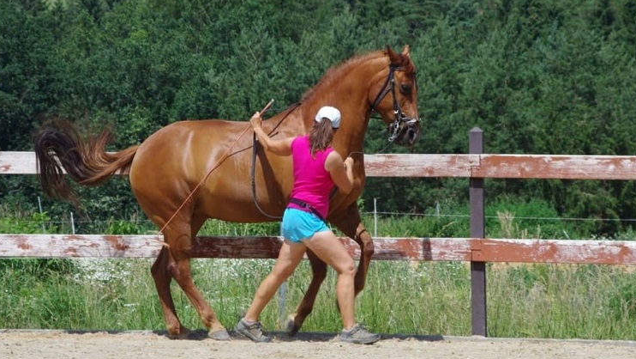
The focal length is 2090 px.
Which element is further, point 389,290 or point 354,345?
point 389,290

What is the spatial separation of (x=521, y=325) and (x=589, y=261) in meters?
1.43

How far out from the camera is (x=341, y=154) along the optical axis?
574 inches

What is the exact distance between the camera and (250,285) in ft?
57.1

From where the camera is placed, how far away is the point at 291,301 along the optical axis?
1686cm

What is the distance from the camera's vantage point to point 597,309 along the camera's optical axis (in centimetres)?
1588

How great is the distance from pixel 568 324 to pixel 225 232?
268 inches

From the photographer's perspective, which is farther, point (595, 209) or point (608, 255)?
point (595, 209)

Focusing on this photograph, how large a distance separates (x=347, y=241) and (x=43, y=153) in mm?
2378

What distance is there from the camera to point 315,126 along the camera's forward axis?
13804 mm

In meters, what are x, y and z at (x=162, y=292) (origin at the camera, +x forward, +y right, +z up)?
(15.41, -1.15, -0.83)

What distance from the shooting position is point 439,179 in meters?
73.0

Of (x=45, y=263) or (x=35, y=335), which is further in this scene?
(x=45, y=263)

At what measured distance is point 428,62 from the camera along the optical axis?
77948 mm

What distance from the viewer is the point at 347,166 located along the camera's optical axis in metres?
14.0

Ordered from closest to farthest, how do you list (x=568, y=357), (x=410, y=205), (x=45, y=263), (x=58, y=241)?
(x=568, y=357), (x=58, y=241), (x=45, y=263), (x=410, y=205)

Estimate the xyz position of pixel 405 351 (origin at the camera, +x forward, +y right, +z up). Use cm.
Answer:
(1379, 58, -114)

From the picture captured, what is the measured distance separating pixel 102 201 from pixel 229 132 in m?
35.5

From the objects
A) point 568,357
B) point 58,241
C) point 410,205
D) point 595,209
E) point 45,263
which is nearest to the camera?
point 568,357

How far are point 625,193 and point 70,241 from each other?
1790 inches

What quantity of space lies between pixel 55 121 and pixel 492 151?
5992cm

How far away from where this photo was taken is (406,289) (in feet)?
55.3

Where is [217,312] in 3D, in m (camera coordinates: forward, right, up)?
(16.67, -0.81, -1.06)
